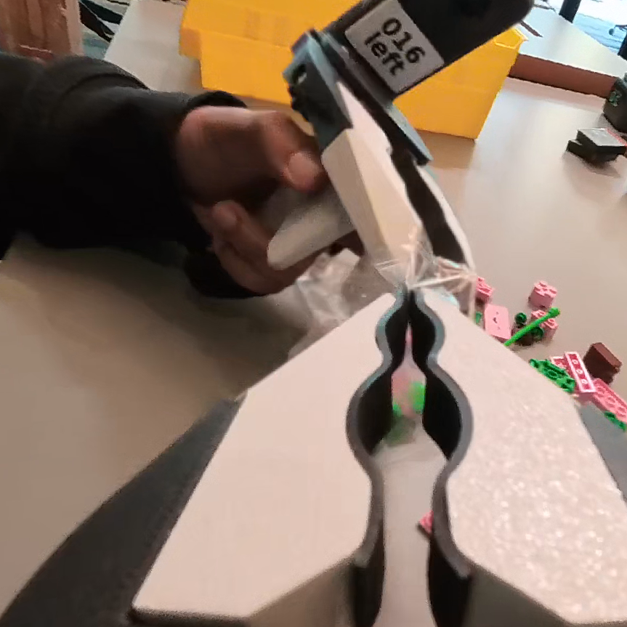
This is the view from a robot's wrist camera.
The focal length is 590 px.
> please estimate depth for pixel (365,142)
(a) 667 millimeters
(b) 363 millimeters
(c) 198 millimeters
c
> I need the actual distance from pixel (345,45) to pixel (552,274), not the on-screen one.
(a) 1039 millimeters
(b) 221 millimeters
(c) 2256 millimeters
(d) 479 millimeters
b
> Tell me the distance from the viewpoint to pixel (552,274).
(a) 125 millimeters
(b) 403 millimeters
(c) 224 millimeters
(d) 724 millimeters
b
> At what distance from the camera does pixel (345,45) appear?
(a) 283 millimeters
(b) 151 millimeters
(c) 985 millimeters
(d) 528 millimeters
a
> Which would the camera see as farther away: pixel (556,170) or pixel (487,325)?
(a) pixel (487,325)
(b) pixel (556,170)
b
